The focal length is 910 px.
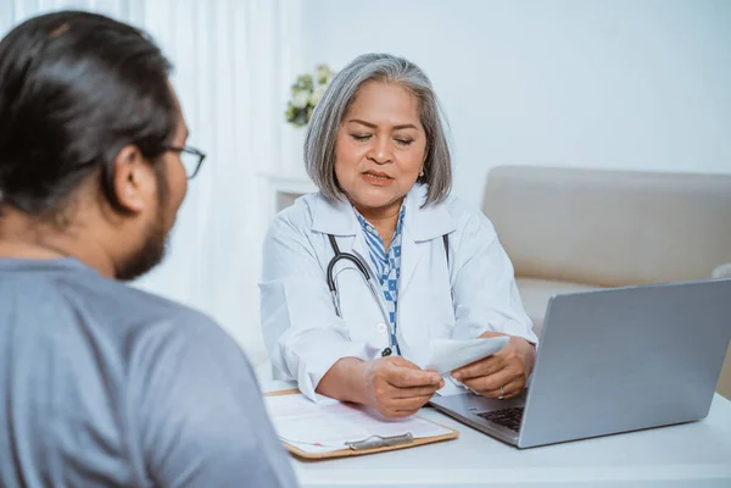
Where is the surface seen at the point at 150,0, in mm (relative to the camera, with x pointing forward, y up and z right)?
(4105, 1101, -974)

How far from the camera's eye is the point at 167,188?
34.2 inches

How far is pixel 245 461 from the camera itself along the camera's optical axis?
0.73 m

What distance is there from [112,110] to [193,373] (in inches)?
9.5

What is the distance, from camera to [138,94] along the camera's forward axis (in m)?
0.80

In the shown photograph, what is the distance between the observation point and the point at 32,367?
0.72 metres

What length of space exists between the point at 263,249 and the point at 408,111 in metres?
0.42

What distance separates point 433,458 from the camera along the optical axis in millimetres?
1287

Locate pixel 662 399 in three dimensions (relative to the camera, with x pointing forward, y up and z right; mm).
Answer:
(1438, -246, 471)

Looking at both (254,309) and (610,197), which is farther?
(254,309)

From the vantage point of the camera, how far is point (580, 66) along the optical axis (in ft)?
13.7

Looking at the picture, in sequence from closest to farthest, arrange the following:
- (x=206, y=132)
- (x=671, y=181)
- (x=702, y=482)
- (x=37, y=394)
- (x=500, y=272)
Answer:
1. (x=37, y=394)
2. (x=702, y=482)
3. (x=500, y=272)
4. (x=671, y=181)
5. (x=206, y=132)

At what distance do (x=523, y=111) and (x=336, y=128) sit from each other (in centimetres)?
254

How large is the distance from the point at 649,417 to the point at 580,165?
290 centimetres

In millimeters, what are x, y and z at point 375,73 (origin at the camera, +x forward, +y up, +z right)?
(1923, 360, 22)

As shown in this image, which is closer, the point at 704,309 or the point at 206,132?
the point at 704,309

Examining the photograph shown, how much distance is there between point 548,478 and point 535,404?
0.11 m

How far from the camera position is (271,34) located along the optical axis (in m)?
4.48

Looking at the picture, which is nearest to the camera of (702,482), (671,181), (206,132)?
(702,482)

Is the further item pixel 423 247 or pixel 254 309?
pixel 254 309

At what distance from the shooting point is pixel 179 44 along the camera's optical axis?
13.9ft

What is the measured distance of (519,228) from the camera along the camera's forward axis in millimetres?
3900

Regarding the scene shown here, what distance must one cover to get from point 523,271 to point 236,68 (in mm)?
1695
